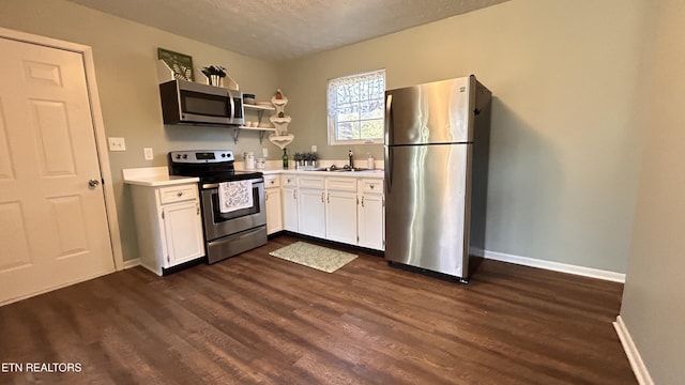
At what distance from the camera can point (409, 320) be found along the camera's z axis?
192 centimetres

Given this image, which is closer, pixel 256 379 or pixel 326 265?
pixel 256 379

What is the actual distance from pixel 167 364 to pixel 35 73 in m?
2.56

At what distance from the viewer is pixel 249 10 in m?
2.61

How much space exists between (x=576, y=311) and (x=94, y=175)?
13.6ft

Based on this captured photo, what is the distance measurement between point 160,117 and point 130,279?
1.69 metres

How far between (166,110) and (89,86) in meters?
0.62

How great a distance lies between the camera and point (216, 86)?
3.27 metres

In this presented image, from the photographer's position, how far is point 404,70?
127 inches

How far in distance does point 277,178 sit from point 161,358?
7.88 feet

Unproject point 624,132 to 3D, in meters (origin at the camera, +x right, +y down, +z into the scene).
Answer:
(2.23, -0.48, 2.23)

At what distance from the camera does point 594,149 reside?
235 centimetres

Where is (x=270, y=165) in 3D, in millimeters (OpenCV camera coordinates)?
(-1097, -414, 4273)

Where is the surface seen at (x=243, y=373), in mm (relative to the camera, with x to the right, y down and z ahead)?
(-521, 954, 1480)

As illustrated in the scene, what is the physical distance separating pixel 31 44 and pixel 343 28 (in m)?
2.70

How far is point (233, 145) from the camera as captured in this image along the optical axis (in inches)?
149

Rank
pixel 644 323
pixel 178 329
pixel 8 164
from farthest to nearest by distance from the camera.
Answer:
pixel 8 164 → pixel 178 329 → pixel 644 323

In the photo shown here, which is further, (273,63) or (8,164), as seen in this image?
(273,63)

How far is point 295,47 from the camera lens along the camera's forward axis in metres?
3.63

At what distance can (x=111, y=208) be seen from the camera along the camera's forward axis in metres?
2.77

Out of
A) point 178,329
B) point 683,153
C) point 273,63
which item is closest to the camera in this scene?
point 683,153

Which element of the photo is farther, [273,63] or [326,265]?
[273,63]

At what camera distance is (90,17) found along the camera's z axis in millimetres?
2541
